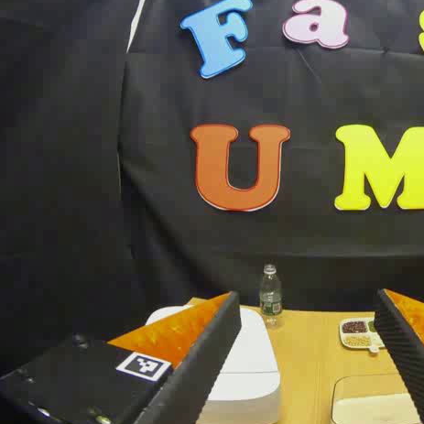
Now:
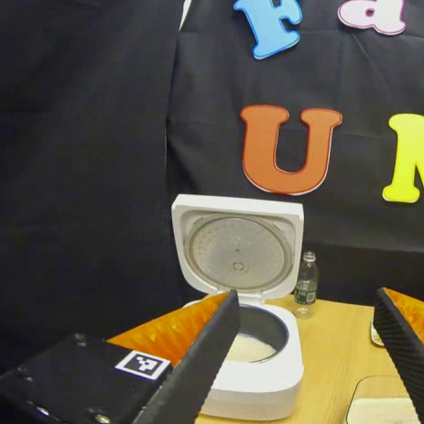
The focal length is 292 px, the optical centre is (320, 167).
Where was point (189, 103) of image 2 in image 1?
[139, 124]
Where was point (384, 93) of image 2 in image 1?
[329, 106]
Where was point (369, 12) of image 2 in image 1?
[313, 26]
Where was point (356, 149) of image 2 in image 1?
[306, 162]
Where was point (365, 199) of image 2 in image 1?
[319, 209]
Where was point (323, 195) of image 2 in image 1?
[277, 209]
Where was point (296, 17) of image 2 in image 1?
[242, 35]
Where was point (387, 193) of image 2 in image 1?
[339, 202]
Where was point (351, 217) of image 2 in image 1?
[306, 228]
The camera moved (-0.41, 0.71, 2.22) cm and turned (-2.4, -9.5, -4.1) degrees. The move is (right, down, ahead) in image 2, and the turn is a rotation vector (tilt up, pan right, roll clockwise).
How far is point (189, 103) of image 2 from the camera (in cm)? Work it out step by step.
Match in image 1: (139, 124)
Lens distortion: too large to triangulate
Estimated depth: about 84.0 cm
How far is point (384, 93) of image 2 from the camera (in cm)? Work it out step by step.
Match in image 1: (329, 106)
Lens distortion: too large to triangulate
Estimated depth: about 78.9 cm
